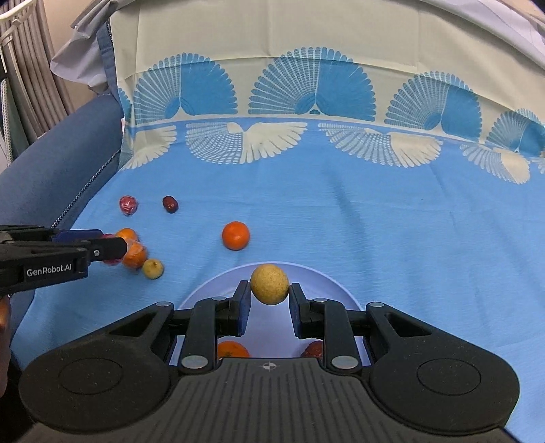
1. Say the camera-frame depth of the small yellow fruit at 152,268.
Roughly 29 centimetres.
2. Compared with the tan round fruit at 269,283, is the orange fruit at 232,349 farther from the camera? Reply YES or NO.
YES.
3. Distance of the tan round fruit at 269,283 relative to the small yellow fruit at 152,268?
Roughly 22 centimetres.
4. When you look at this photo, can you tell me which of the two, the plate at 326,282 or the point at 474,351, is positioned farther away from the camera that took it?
The plate at 326,282.
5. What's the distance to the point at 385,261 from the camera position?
Roughly 28 centimetres.
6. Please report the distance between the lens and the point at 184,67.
Roughly 46 centimetres.
